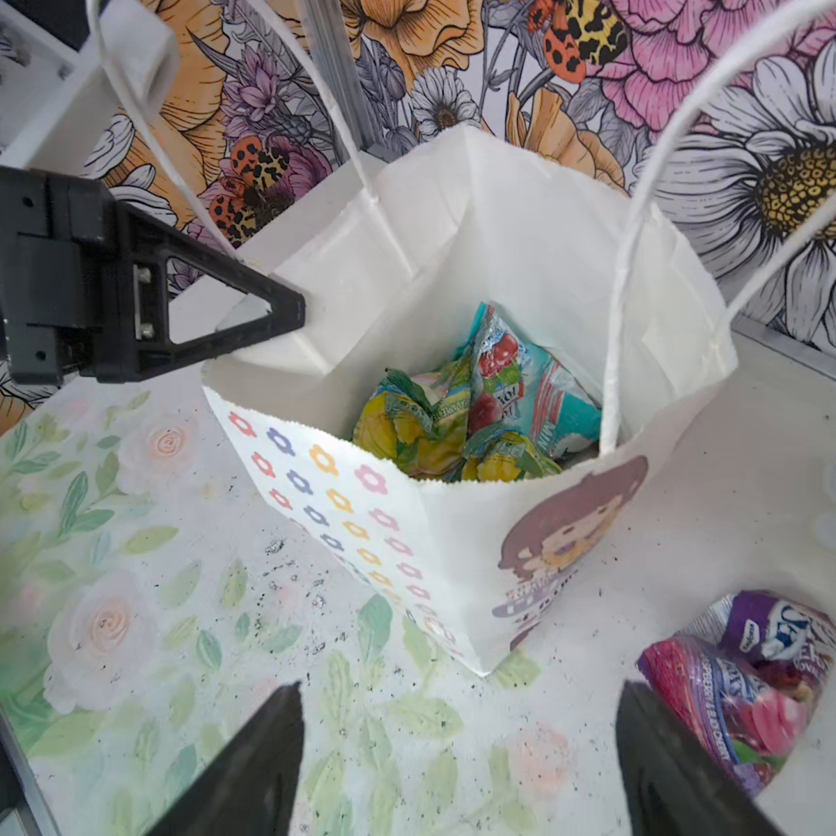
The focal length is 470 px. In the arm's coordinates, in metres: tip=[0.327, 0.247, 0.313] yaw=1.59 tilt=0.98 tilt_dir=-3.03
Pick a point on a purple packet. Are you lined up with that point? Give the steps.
Purple packet: at (745, 688)
Where the gripper would land if it went straight down: (507, 719)
Gap right in the image ≈ 0.144 m
Gap up in the image ≈ 0.012 m
Image right, in the arm's axes = (cos(yaw), sin(yaw)) = (cos(1.59), sin(1.59)) = (-0.019, 1.000)
Image up, in the arm's axes = (-sin(yaw), cos(yaw)) = (-1.000, -0.019)
Move = gap right × image right + gap up × image up = 0.144 × (-0.019, 1.000) + 0.012 × (-1.000, -0.019) = (-0.015, 0.144) m
New position = tip + move = (0.327, 0.247) + (-0.015, 0.144) = (0.312, 0.391) m
Length of the move = √((-0.015)² + 0.144²) = 0.145 m
Lined up (within 0.02 m)? 0.145 ≥ 0.02, so no
